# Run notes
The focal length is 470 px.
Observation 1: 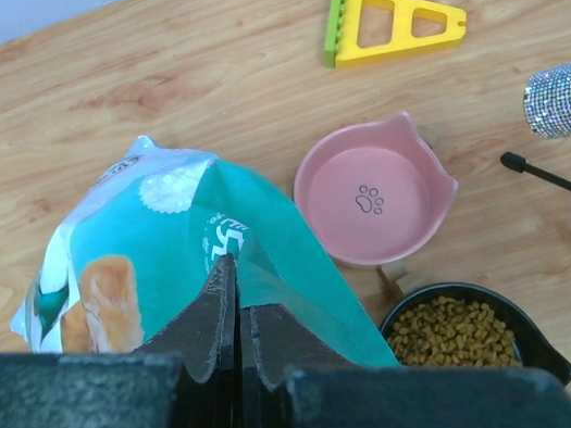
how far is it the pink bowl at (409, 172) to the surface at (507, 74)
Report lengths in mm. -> Roughly 152 millimetres
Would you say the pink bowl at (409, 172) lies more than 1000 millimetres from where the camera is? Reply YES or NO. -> NO
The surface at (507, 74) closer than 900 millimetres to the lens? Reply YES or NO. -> YES
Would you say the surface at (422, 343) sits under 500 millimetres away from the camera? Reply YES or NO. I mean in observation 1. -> YES
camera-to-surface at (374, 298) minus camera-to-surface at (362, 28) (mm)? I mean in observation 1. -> Roughly -79 millimetres
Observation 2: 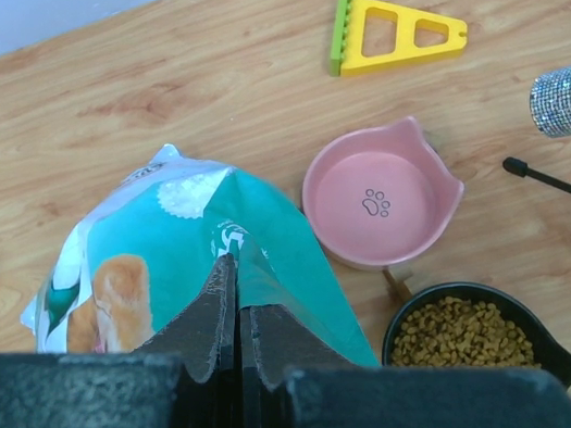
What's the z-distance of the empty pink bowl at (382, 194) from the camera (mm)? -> Roughly 444 millimetres
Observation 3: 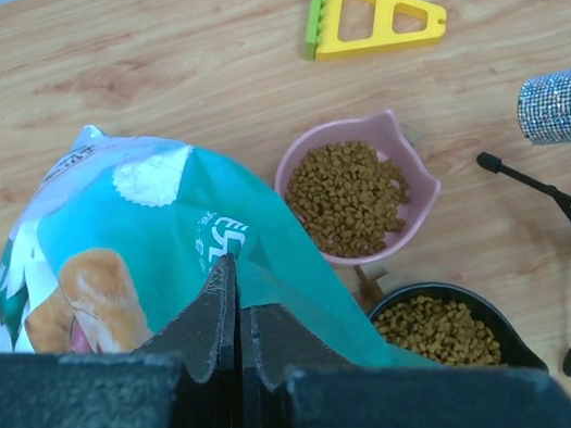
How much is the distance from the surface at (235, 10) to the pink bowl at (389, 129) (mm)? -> Roughly 231 millimetres
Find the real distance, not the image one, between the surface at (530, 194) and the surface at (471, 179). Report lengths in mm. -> Roughly 53 millimetres
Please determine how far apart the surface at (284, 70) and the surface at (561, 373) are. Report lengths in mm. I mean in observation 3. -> Roughly 372 millimetres
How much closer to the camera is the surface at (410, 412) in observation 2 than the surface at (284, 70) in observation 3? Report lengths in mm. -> 455 millimetres
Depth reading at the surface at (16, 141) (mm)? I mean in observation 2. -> Roughly 533 millimetres
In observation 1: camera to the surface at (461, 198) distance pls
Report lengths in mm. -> Roughly 449 millimetres
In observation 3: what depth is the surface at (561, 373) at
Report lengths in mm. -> Roughly 409 millimetres
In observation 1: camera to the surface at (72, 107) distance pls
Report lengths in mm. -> Roughly 527 millimetres
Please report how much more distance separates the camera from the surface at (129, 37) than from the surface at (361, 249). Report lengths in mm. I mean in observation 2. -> Roughly 136 millimetres
